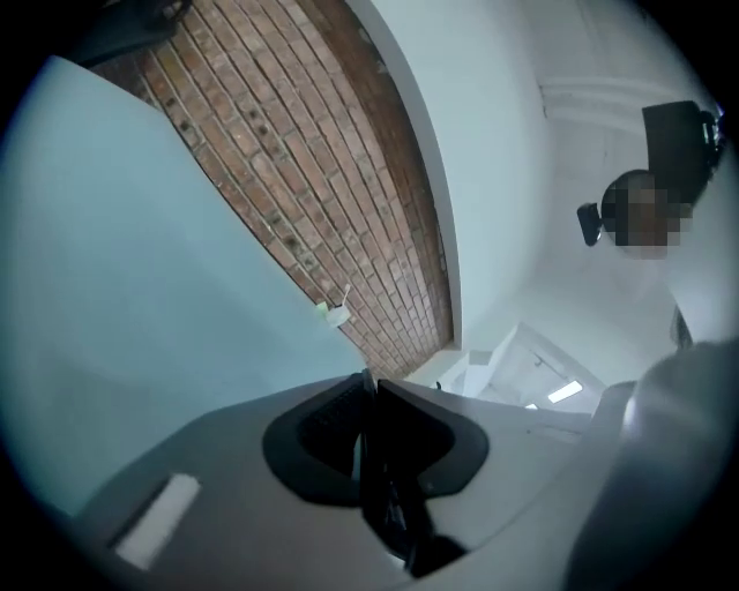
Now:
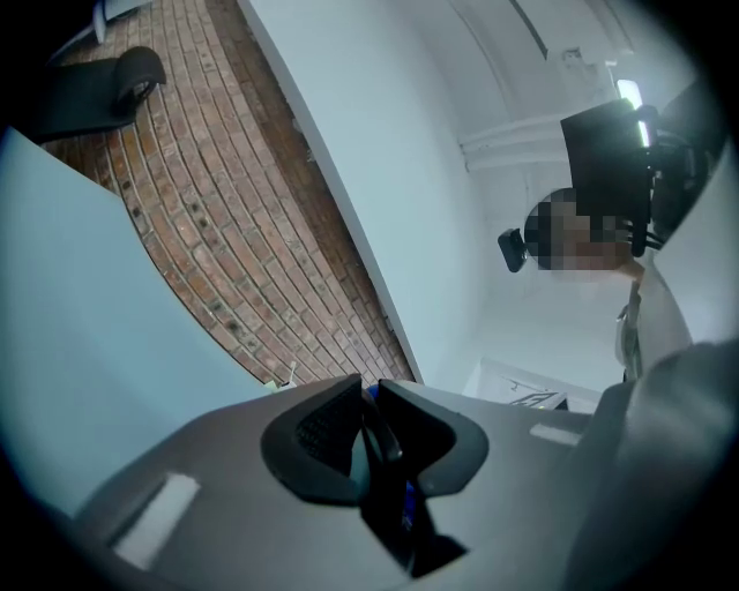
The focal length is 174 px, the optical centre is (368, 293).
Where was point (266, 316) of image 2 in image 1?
[326, 234]
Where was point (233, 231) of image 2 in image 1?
[296, 139]
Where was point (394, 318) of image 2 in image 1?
[451, 258]
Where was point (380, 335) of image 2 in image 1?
[432, 272]
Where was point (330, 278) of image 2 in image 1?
[394, 202]
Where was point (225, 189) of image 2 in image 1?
[287, 96]
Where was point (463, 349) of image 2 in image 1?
[505, 307]
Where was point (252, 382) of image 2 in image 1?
[305, 302]
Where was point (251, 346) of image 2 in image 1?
[307, 265]
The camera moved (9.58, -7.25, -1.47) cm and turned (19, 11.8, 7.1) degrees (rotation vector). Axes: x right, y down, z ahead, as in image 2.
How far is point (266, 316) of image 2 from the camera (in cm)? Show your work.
In image 1: (326, 234)
Lens distortion: too large to triangulate
Depth by eye ~ 59.7 cm
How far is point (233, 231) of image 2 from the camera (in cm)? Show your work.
In image 1: (296, 139)
Lens distortion: too large to triangulate
Depth by eye ~ 47.9 cm
